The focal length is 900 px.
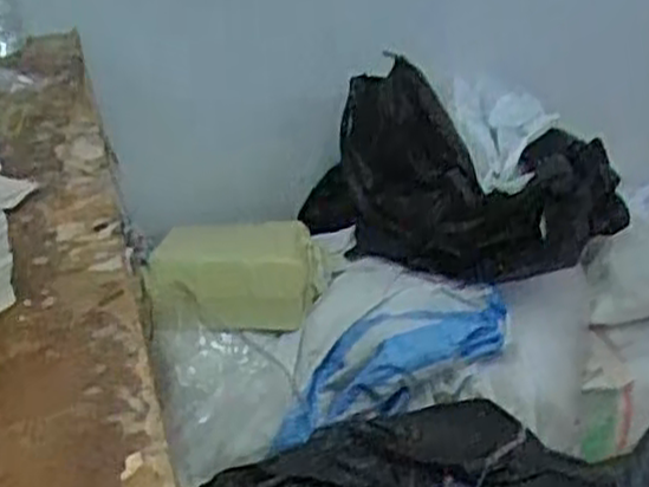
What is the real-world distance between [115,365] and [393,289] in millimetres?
750

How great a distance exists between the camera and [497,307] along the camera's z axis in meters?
1.199

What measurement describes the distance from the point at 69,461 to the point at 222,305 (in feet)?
2.530

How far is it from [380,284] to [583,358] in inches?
13.31

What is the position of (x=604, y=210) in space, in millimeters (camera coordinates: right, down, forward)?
(414, -48, 1316)

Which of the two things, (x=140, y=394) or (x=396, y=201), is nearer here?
(x=140, y=394)

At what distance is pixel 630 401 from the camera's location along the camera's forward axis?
1304 mm

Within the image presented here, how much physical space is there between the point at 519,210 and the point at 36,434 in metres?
0.837

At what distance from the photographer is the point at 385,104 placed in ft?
4.141

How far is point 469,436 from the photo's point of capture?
40.70 inches

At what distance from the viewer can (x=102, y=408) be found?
1.758ft

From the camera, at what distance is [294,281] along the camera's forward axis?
1.305 metres

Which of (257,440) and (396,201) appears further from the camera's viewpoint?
(396,201)

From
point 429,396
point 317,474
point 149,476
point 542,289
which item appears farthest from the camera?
point 542,289

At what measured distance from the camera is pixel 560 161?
4.183 feet

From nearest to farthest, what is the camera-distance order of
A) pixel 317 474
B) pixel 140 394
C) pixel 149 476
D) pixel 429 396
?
pixel 149 476 → pixel 140 394 → pixel 317 474 → pixel 429 396

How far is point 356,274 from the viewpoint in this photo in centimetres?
134.0

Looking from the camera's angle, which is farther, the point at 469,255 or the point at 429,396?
the point at 469,255

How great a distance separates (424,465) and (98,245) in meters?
0.471

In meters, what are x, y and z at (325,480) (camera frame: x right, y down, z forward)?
(0.001, 0.263, 1.001)

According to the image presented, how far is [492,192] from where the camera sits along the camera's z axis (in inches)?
52.25

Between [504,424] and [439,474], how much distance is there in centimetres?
10.6

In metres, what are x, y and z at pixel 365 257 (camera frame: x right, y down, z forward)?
(0.063, 0.021, 1.374)
